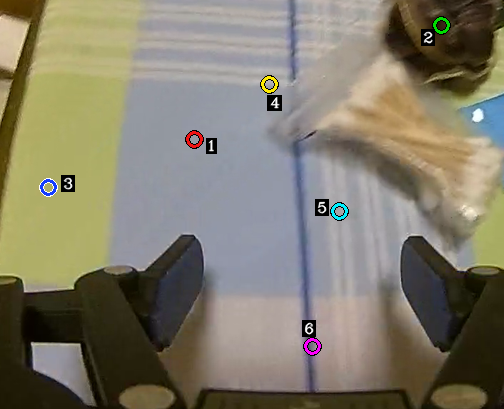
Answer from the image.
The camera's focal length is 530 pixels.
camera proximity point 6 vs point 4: point 6
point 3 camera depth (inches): 8.1
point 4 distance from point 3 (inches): 4.2
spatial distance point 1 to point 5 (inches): 2.6
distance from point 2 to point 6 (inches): 5.7
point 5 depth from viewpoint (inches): 8.3
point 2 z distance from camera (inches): 8.4
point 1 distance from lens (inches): 8.7
